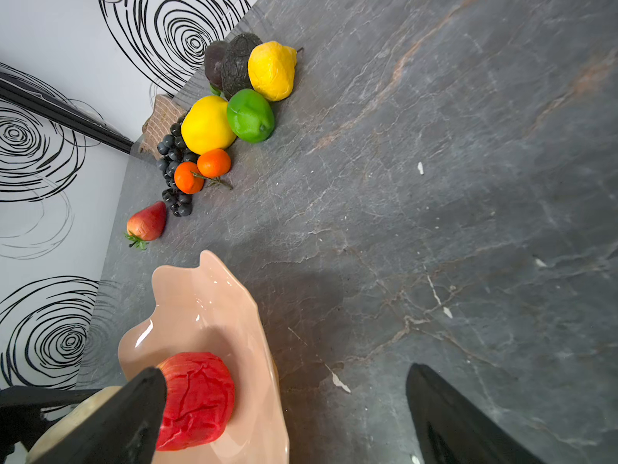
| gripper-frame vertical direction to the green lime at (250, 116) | up |
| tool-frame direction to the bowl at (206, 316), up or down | down |
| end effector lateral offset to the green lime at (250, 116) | left by 33 mm |
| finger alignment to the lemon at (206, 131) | left by 96 mm, up by 44 mm |
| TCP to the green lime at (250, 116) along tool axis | 241 mm |
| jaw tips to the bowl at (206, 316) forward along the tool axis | 143 mm |
